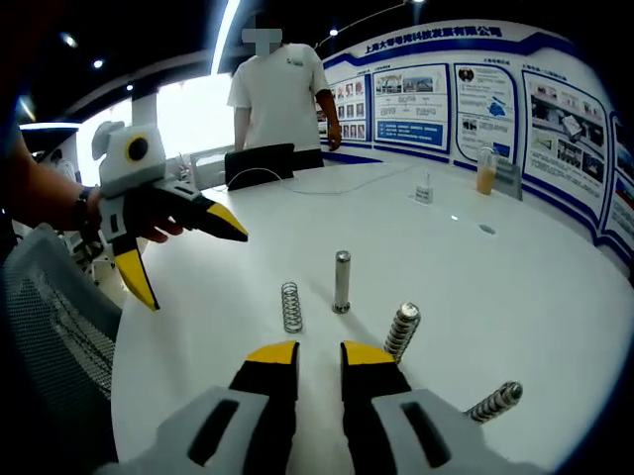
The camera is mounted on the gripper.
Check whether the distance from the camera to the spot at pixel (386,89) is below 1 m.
no

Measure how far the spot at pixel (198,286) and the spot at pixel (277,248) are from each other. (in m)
0.117

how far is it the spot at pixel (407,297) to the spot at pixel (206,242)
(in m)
0.297

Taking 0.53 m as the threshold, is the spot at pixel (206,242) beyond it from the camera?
no

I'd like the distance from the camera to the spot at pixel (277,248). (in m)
0.279

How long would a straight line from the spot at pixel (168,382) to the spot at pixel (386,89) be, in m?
3.124

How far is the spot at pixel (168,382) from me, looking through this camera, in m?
0.103

